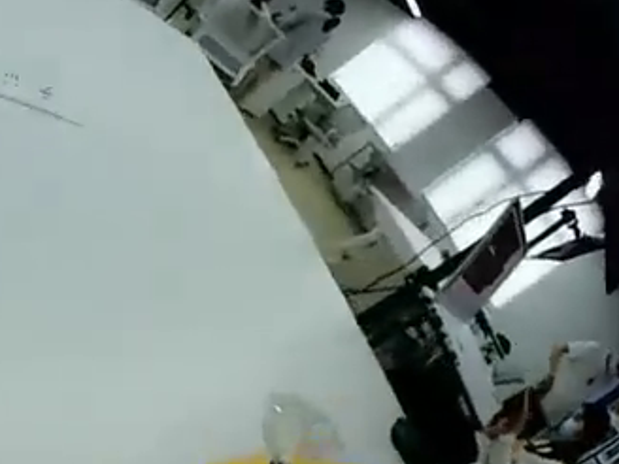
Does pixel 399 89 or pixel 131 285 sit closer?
pixel 131 285

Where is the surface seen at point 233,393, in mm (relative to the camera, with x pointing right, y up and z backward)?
(-62, -131, -303)

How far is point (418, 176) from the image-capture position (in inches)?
186.46

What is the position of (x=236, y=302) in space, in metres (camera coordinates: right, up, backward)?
(-0.073, -0.071, -0.392)

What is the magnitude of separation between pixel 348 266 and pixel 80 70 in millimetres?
2915

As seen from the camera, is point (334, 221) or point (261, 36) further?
point (334, 221)

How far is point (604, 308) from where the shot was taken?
3450 millimetres

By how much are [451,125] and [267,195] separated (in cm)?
460.6

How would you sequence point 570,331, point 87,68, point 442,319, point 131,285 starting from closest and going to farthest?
point 131,285, point 87,68, point 442,319, point 570,331

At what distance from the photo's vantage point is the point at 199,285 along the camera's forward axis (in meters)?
0.359

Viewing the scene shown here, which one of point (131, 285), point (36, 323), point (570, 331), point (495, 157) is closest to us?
point (36, 323)

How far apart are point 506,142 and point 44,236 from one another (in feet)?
16.458

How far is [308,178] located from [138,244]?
166.14 inches

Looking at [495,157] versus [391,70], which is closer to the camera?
[495,157]

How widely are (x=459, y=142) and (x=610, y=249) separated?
423.1 centimetres

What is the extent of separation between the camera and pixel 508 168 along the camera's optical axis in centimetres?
433.1

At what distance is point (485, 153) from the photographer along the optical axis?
175.61 inches

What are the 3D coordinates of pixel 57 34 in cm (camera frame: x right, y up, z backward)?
(-32.7, 27.5, -41.0)

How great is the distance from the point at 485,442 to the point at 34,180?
1.791 metres

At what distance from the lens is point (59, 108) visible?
1.096 feet

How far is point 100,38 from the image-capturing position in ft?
1.688

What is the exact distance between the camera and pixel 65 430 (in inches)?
6.56

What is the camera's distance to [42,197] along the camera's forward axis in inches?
10.05
